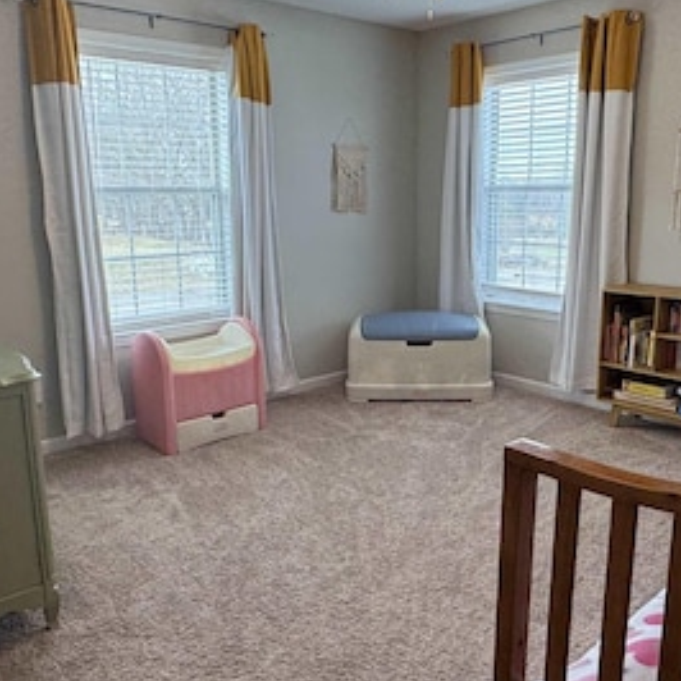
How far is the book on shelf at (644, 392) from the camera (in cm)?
368.6
